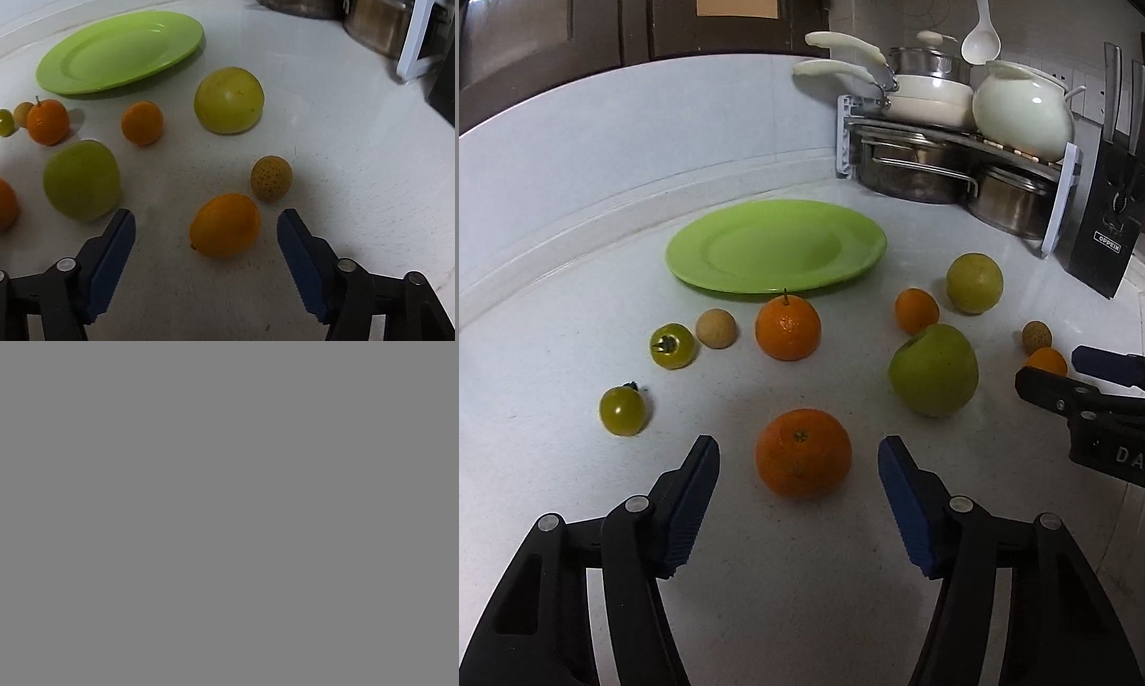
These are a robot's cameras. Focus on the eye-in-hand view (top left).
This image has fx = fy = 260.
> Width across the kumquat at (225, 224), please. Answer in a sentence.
The true width of the kumquat at (225, 224) is 39 mm.
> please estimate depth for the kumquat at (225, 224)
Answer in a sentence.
The camera is separated from the kumquat at (225, 224) by 121 mm.
